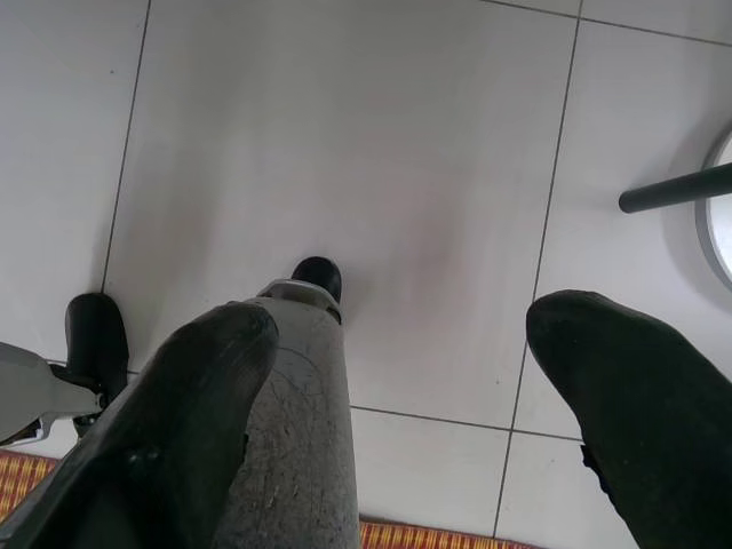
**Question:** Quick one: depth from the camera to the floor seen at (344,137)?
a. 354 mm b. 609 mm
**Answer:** b

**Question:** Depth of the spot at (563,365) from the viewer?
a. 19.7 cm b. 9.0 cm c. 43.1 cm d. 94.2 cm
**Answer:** b

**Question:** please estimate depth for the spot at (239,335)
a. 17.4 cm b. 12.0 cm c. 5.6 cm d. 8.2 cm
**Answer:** d

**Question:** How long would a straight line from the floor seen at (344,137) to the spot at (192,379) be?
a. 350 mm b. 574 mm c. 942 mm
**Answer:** b

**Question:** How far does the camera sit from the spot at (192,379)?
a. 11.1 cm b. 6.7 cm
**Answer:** b

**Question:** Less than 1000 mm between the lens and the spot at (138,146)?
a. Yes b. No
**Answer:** a

